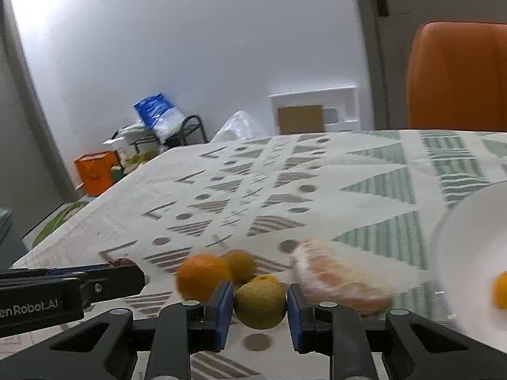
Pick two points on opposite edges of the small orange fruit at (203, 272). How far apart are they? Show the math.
True span ≈ 3.7 cm
Opposite edges: (180, 294), (220, 258)
Span in pixels = √((220 - 180)² + (294 - 258)²) = 54 px
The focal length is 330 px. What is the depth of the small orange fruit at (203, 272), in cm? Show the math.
Depth = focal length × true span / span in pixels = 330 × 3.7 / 54 = 22.6 cm
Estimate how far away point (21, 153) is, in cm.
210.7
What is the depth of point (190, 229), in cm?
32.3
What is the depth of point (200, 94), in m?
1.837
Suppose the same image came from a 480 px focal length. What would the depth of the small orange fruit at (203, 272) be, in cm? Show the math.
Depth = focal length × true span / span in pixels = 480 × 3.7 / 54 = 32.9 cm
